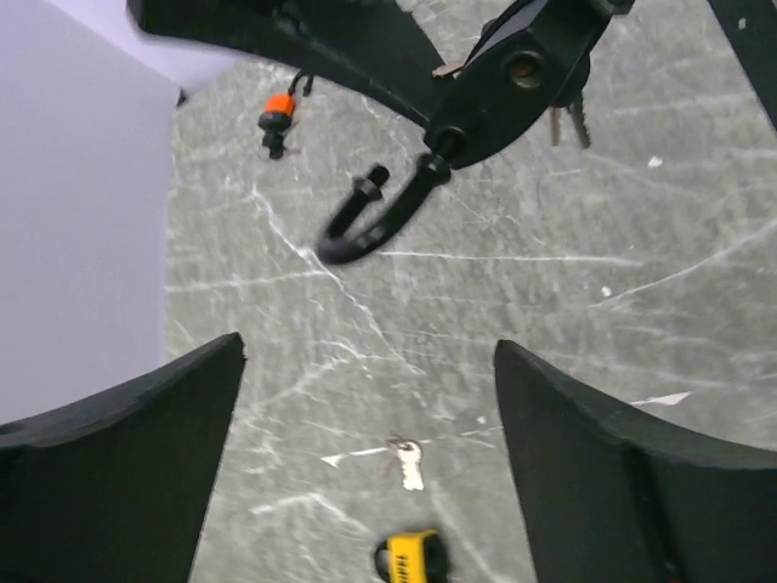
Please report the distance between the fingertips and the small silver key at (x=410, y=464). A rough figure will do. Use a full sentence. The distance from the fingertips to the small silver key at (x=410, y=464) is 302 millimeters.
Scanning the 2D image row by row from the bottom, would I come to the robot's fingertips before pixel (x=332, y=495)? No.
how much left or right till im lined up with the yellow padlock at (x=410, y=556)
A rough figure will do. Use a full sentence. Compared with the fingertips, the yellow padlock at (x=410, y=556) sits off to the side by 25 millimeters right.
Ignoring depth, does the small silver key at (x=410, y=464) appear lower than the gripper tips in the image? Yes.
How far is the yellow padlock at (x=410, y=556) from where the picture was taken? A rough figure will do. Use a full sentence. Seen from the camera, the yellow padlock at (x=410, y=556) lies at a depth of 370 millimeters.
